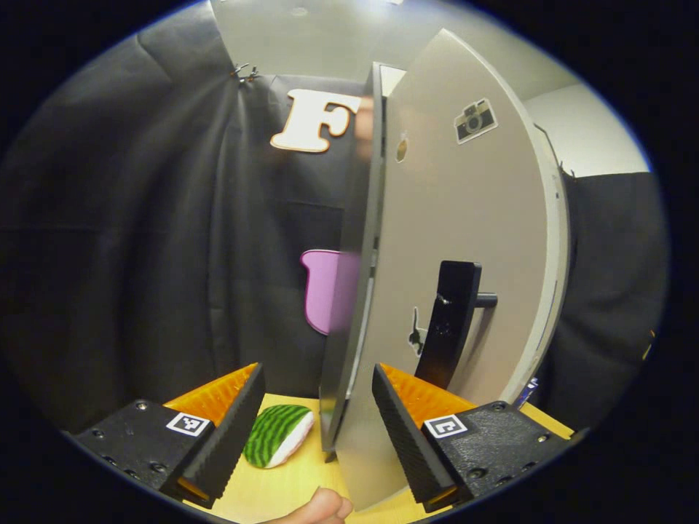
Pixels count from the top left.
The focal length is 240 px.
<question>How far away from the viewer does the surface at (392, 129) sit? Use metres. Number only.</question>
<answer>0.301</answer>
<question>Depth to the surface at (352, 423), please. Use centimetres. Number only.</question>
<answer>29.6</answer>
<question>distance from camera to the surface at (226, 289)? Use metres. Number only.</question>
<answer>0.608</answer>
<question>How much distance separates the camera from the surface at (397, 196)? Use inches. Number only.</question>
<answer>11.1</answer>
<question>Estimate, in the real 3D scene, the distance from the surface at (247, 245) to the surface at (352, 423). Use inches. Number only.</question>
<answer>23.0</answer>
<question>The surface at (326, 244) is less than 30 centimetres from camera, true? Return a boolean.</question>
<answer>False</answer>
